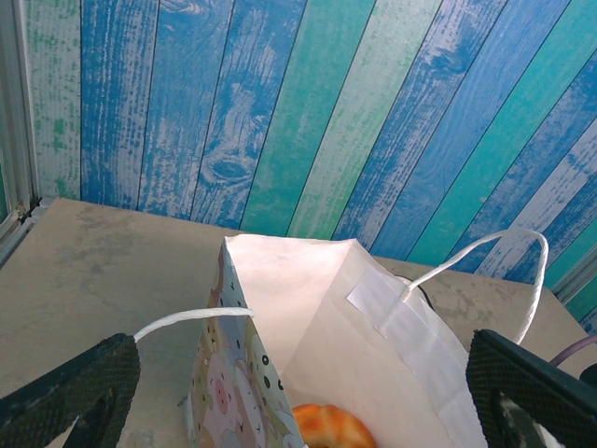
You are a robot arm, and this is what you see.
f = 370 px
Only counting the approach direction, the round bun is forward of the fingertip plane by 13 cm.
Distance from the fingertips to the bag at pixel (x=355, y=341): 24 cm.
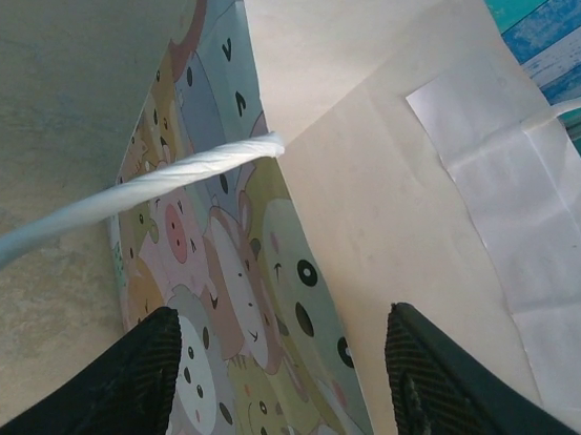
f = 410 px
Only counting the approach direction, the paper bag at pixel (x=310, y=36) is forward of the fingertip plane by 11 cm.
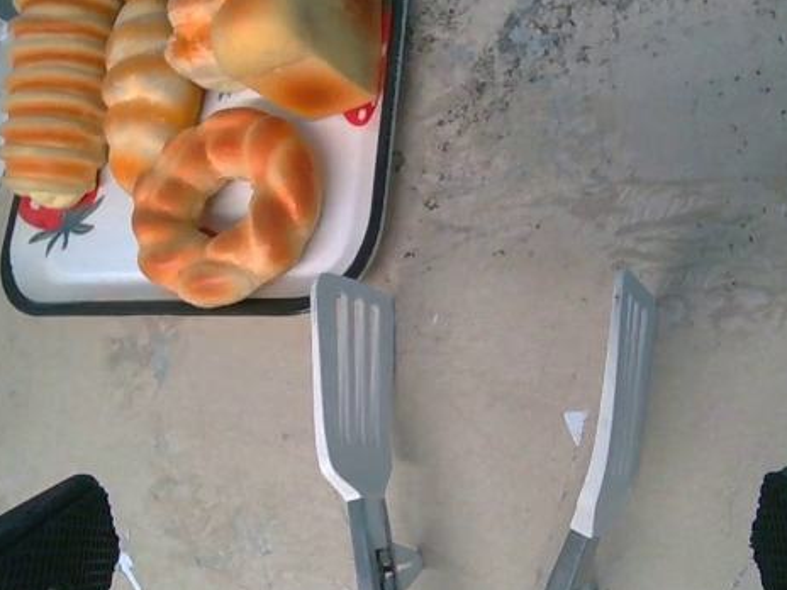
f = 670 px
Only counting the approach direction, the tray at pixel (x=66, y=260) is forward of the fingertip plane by 29 cm.
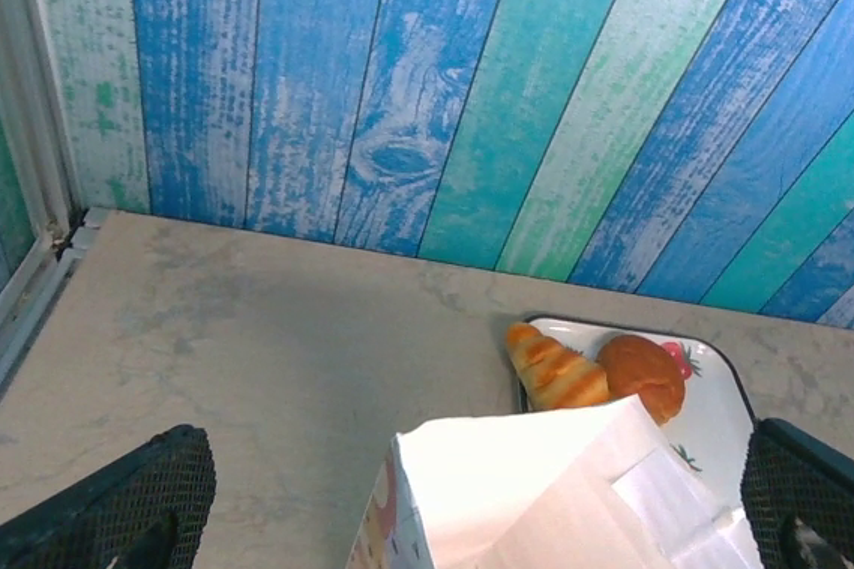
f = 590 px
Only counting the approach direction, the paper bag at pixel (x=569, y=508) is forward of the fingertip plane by 15 cm.
